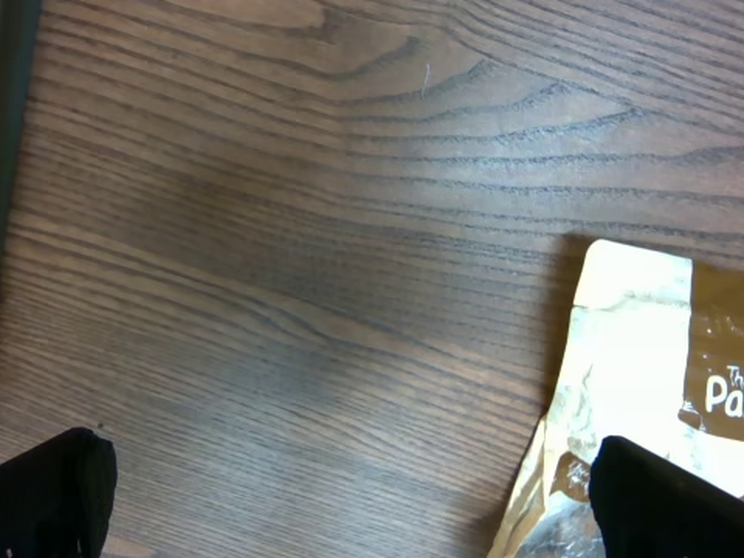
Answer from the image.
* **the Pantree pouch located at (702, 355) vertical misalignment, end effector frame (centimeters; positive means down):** 4.0
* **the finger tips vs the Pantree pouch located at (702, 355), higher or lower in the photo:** lower
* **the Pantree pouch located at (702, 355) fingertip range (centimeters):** 17.1
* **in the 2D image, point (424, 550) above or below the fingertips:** below
